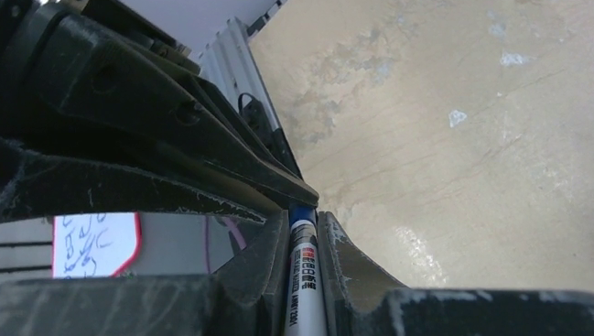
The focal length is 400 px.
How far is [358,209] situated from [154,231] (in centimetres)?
37.6

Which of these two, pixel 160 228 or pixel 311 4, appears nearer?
pixel 311 4

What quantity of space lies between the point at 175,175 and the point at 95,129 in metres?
0.030

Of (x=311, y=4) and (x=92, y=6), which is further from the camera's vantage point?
(x=311, y=4)

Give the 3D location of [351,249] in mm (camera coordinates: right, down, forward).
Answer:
(14, 21, 104)

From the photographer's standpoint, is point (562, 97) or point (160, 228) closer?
point (562, 97)

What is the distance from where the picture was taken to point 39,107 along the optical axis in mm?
104

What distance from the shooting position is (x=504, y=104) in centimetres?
33.9

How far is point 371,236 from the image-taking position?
0.396 m

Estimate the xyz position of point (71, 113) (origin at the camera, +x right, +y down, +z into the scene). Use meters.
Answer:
(-0.056, -0.013, 0.100)

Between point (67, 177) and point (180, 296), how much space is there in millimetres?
93

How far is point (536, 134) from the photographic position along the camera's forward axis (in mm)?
316

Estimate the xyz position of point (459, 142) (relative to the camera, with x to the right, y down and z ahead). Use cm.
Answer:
(14.9, -2.4, 35.9)

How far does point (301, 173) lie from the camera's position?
0.481 m

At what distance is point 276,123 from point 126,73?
42.6cm

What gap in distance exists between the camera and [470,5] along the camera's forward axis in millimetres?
385

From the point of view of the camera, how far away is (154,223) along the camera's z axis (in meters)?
0.650

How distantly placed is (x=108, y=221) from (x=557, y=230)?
70.0cm

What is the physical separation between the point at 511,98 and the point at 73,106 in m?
0.343

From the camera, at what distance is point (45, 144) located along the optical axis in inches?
4.27

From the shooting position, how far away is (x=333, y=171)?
44.8 centimetres

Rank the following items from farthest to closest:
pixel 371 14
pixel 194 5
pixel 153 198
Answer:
pixel 194 5 > pixel 371 14 > pixel 153 198

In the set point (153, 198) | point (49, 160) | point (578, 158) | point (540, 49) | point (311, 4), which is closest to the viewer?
point (49, 160)
